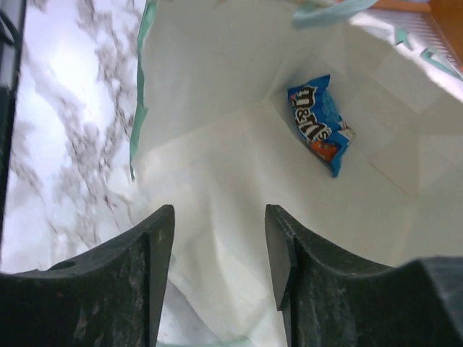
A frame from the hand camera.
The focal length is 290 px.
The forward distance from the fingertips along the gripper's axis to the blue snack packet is 145 mm.
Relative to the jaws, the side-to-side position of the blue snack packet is 113 mm right.
